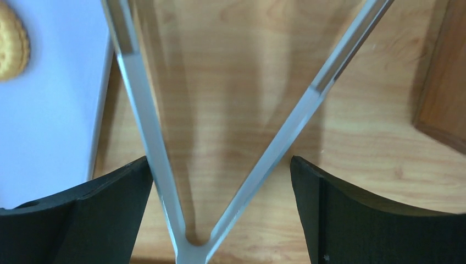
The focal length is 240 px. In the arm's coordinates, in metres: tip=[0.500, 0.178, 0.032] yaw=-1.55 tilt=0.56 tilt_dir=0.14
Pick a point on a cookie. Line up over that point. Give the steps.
Cookie: at (15, 50)
Spot straight below the gripper: (221, 159)
Error right in the picture ≈ -0.110 m
Error up in the picture ≈ 0.067 m
Picture right, in the arm's axes = (cos(yaw), sin(yaw)) = (cos(-1.55), sin(-1.55)) = (0.021, -1.000)
Picture up, in the arm's axes = (-sin(yaw), cos(yaw)) = (1.000, 0.021)
Move = error right × picture right + error up × picture up = -0.110 × (0.021, -1.000) + 0.067 × (1.000, 0.021) = (0.065, 0.111) m
New position = tip + move = (0.500, 0.178) + (0.065, 0.111) = (0.565, 0.289) m
Distance to move = √(0.065² + 0.111²) = 0.129 m
Lined up already (within 0.02 m)? 0.129 ≥ 0.02, so no
